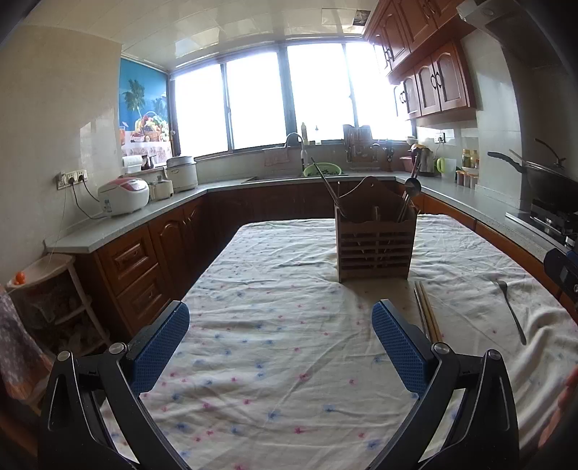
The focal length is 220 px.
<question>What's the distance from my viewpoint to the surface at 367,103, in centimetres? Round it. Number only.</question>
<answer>185</answer>
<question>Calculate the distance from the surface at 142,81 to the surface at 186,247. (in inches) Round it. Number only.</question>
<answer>71</answer>
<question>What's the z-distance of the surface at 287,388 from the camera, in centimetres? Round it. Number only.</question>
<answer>21</answer>
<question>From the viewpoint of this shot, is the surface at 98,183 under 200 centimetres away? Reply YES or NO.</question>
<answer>YES.</answer>
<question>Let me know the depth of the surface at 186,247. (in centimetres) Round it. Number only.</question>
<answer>137</answer>
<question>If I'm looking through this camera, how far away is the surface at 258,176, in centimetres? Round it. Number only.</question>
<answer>206</answer>
